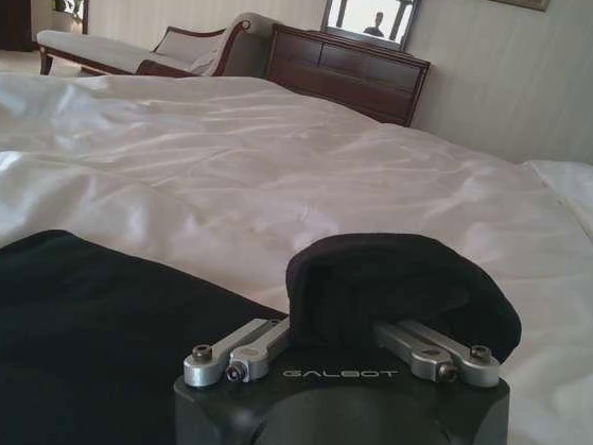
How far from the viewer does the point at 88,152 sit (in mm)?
590

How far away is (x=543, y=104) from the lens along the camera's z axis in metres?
2.98

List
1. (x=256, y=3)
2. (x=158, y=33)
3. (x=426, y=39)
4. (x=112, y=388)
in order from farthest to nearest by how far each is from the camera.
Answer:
(x=158, y=33) > (x=256, y=3) > (x=426, y=39) > (x=112, y=388)

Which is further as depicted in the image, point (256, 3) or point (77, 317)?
point (256, 3)

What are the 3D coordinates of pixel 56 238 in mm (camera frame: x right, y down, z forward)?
(-200, 13, 349)

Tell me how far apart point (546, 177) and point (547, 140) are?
7.302 feet

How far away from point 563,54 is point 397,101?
1.23 m

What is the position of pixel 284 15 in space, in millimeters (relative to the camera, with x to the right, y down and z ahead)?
(-94, -1703, 3370)

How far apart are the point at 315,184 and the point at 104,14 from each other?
163.49 inches

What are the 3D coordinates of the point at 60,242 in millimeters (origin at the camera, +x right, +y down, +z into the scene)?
(-194, 17, 345)

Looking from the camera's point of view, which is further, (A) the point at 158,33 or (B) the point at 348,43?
(A) the point at 158,33

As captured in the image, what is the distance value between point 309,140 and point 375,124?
1.848 ft

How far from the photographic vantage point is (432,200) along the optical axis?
2.358ft

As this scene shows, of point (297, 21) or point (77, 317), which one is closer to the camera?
point (77, 317)

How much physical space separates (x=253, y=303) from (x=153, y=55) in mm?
3682

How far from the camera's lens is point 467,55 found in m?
3.04

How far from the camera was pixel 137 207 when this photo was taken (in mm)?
435

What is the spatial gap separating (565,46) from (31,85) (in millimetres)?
3313

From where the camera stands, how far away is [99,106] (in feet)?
2.44

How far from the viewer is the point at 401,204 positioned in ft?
2.14

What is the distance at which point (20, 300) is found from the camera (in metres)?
0.28

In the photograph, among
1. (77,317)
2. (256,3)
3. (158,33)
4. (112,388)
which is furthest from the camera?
(158,33)

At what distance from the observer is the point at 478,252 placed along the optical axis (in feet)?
1.82
